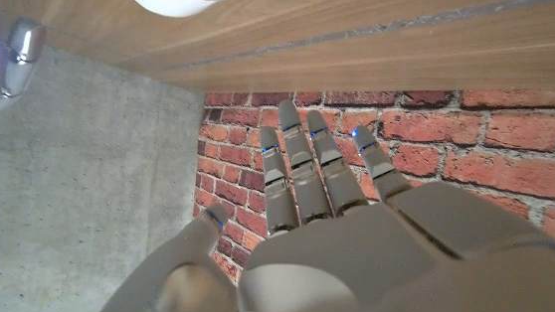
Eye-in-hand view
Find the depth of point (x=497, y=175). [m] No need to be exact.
0.41 metres.
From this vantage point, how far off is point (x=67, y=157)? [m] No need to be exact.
0.71 metres.
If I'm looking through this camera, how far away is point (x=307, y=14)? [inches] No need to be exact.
11 inches.
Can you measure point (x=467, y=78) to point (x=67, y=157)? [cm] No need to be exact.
107 centimetres.
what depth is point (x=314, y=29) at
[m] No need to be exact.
0.33 metres.
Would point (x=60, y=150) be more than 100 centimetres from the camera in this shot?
No.
